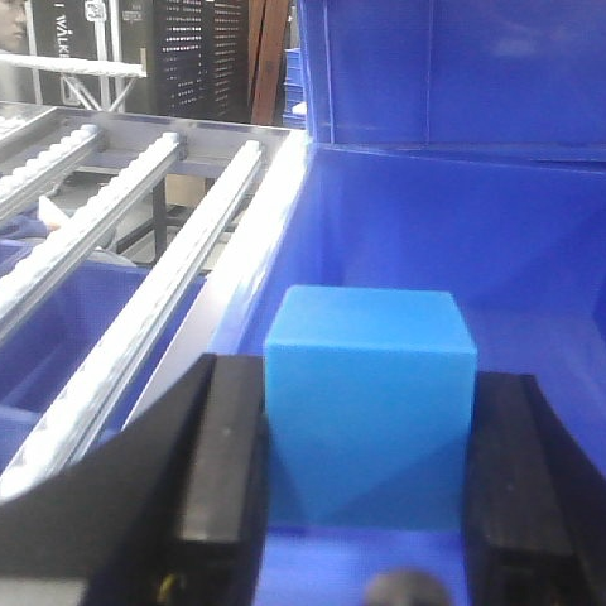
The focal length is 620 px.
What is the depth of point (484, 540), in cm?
7.8
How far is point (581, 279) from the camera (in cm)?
67.1
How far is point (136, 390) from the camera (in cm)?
61.2
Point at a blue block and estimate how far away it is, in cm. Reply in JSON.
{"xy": [370, 366], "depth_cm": 10.0}
